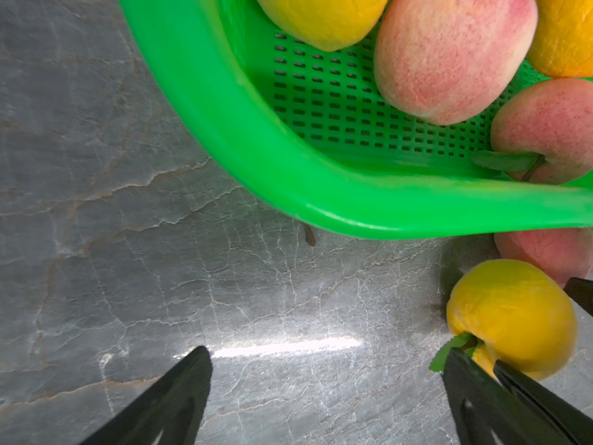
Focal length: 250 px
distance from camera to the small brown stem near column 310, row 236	6.2in.
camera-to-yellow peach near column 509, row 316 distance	5.6in.
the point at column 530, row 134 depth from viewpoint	6.2in.
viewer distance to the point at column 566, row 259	6.2in.
